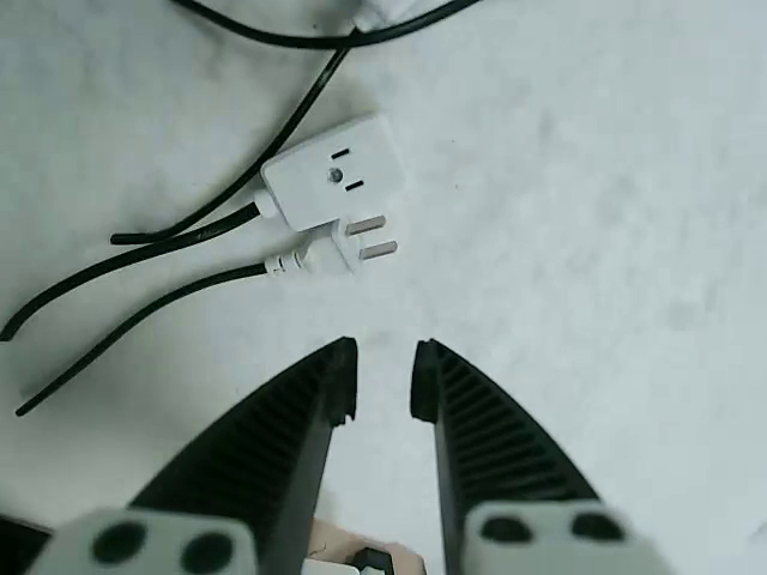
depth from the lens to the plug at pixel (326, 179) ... 19.3 centimetres
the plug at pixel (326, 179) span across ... 2.9 centimetres
